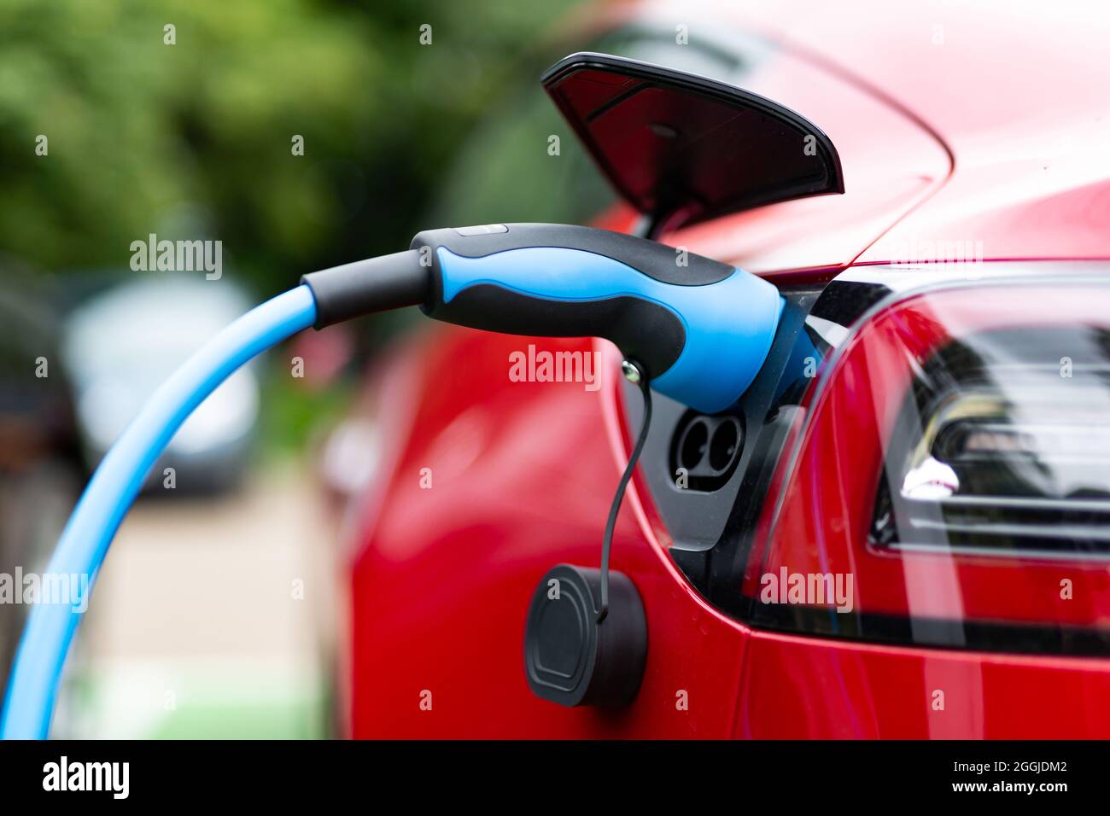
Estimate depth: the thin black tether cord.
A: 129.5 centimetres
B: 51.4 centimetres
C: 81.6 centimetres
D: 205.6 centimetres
C

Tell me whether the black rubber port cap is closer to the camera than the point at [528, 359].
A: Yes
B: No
A

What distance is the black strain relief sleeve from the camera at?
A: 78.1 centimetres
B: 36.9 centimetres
A

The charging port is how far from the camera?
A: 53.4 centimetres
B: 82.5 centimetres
B

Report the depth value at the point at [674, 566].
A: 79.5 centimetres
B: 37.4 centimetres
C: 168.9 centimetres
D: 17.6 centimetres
A

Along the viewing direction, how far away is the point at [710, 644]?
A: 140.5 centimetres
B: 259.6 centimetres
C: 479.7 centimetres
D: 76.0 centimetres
D

